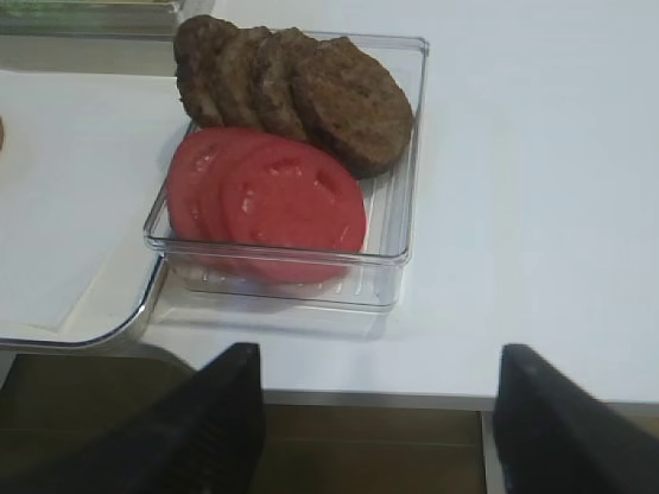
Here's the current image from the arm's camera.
Before I do anything, I need to know how wide the patty at column 354, row 112 is. No need to be exact.
Roughly 83 mm.
Estimate the distance from the camera to the patty at column 354, row 112. No need to be exact.
Roughly 357 mm.
